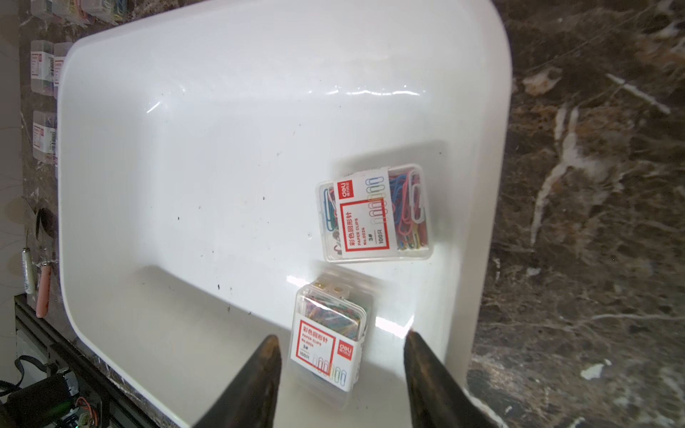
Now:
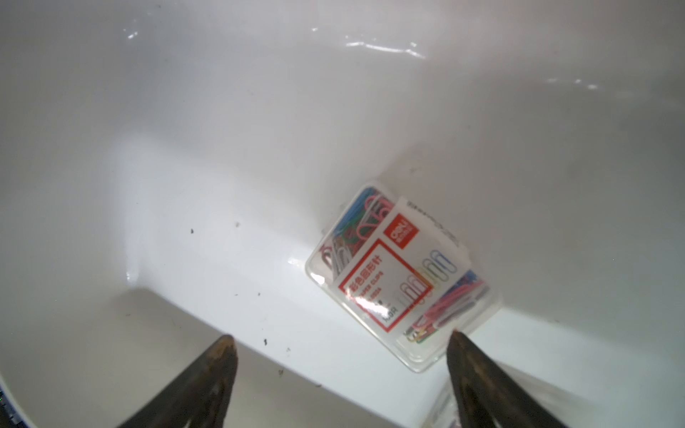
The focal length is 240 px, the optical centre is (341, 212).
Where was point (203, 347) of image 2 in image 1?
[185, 300]
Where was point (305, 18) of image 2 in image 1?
[222, 88]
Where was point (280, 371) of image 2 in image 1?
[229, 309]
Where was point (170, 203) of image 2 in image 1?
[167, 203]
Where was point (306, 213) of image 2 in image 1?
[232, 192]
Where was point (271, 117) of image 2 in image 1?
[212, 141]
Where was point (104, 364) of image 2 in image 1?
[123, 308]
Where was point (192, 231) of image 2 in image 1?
[178, 219]
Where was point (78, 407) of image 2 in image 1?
[104, 326]
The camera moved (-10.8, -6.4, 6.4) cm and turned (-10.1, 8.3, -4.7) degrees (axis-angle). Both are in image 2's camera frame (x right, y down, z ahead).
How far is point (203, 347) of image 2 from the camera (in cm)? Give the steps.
Match in image 1: (185, 300)
Lens distortion: small, but non-square pixels can throw off triangulation
Depth by eye ~ 17.5 cm
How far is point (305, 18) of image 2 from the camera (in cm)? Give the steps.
Match in image 1: (222, 88)
Lens distortion: small, but non-square pixels can throw off triangulation
Depth by eye ~ 11.2 cm
